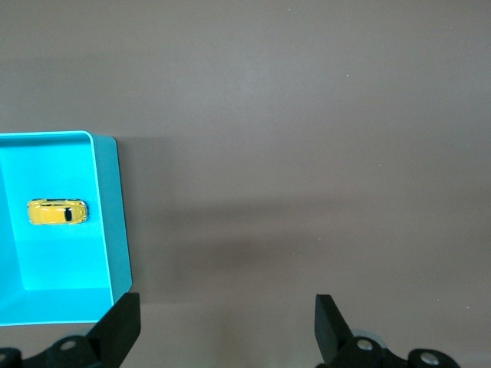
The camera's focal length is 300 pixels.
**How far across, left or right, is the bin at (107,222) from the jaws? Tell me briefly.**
Around 226 mm left.

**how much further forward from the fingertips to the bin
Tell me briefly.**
331 mm from the fingertips.

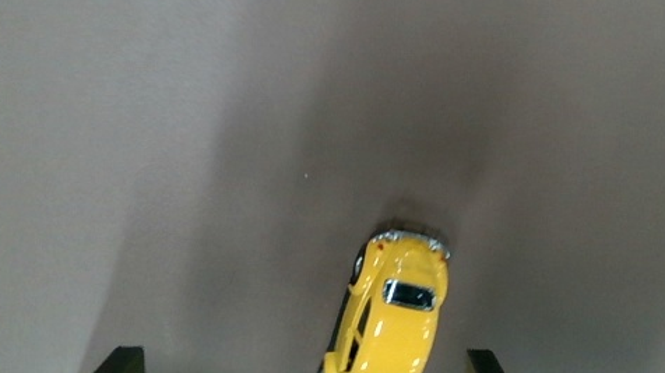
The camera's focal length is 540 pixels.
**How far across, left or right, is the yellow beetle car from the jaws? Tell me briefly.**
Around 32 mm right.

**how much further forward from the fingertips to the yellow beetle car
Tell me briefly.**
90 mm from the fingertips.

